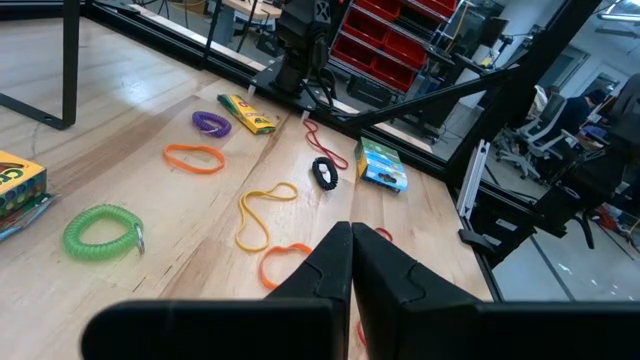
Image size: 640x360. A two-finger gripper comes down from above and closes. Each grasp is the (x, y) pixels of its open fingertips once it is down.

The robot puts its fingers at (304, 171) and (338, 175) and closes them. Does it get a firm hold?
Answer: Yes

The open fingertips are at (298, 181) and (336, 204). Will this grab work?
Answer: No

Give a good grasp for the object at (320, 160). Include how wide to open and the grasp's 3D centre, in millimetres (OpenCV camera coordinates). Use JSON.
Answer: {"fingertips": [[309, 157], [339, 197]], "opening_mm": 88, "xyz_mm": [1, -10, 449]}

